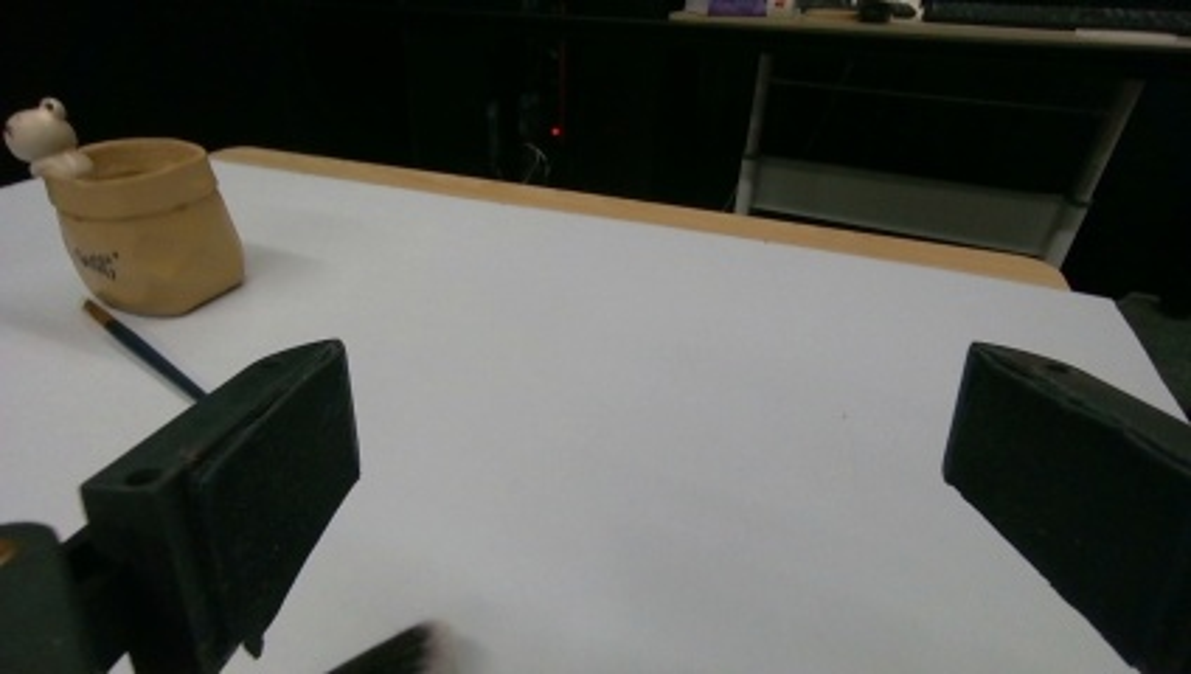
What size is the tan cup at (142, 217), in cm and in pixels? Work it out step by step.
Actual size ≈ 10.5 cm
Edge pixels: (113, 141), (180, 314)
Apparent size = sqrt((180 - 113)^2 + (314 - 141)^2) = 186 px
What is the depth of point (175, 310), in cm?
32.5
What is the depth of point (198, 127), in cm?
116.9
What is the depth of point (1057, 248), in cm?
140.8
